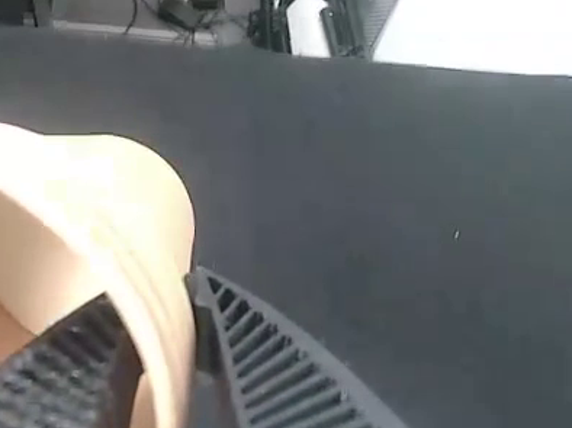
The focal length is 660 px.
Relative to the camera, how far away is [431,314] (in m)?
0.420

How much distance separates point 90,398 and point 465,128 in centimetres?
44.1

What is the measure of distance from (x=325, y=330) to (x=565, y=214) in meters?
0.195

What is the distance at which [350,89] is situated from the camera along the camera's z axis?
493mm

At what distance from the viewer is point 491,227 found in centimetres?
45.8

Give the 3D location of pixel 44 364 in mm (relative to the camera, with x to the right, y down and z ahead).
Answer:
(-36, 22, 96)

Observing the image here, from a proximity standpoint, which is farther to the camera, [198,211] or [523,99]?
[523,99]

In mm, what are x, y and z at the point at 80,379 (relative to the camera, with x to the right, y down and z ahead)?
(-30, 24, 95)

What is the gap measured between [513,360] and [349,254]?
4.44 inches

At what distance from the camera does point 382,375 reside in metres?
0.396

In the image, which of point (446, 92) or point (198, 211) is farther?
point (446, 92)

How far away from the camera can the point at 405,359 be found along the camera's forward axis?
0.403m

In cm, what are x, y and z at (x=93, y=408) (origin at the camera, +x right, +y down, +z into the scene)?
(-2.6, 2.7, 9.1)

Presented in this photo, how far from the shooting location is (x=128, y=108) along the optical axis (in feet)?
1.469

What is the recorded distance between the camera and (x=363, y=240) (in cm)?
43.5

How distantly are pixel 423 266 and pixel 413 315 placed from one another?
3.5 centimetres

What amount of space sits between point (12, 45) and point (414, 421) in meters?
0.363

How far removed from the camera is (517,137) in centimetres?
49.9

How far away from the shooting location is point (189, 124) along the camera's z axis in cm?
45.2

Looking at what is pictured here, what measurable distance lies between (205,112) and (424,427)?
24.2 cm

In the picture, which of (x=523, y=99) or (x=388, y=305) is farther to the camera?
(x=523, y=99)
